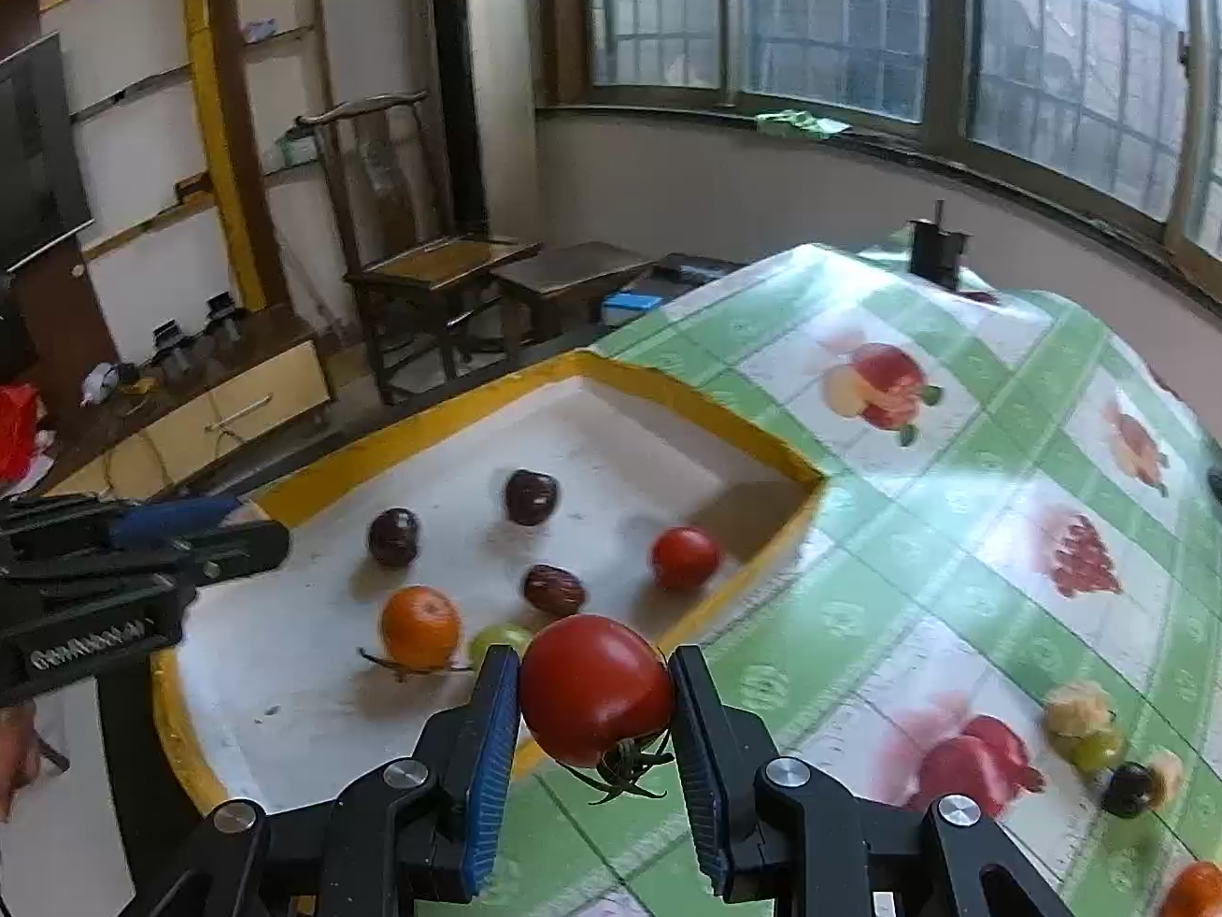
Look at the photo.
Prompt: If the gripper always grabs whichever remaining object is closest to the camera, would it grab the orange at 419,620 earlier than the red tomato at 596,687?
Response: no

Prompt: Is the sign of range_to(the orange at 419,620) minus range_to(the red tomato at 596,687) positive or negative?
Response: positive

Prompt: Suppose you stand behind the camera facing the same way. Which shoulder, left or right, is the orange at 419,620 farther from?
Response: right

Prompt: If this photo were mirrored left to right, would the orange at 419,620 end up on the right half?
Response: yes

